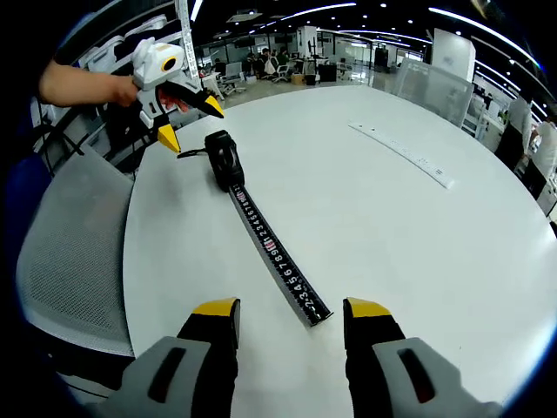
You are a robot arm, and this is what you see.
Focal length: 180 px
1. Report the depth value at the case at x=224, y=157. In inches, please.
10.3 inches
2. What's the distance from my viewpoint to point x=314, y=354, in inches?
5.5 inches
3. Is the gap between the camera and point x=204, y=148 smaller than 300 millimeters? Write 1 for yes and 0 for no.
0
